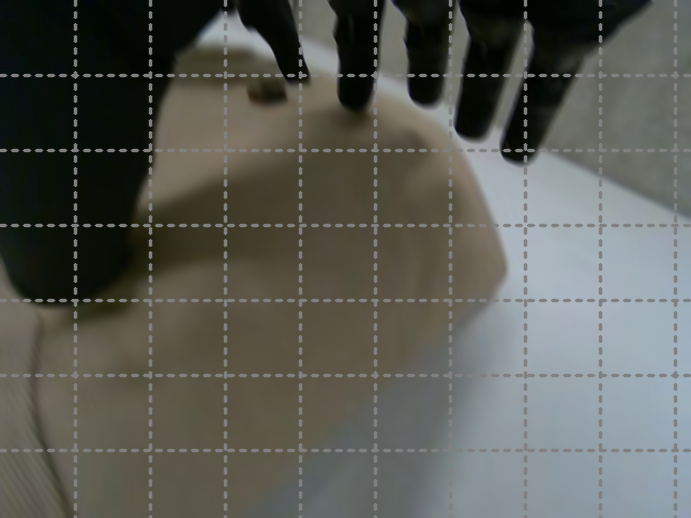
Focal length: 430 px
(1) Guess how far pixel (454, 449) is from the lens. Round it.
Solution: 17 centimetres from the camera.
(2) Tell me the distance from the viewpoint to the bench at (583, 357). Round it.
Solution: It's about 24 centimetres away.
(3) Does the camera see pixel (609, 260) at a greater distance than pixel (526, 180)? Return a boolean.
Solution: False
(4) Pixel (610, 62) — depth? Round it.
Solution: I'd estimate 52 centimetres.
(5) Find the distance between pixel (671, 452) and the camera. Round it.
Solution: About 20 centimetres.
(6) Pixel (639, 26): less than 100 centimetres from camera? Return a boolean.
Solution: True
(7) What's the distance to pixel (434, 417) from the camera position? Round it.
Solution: 18 centimetres, roughly.
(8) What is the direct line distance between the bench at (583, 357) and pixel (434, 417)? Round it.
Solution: Estimated: 11 centimetres.
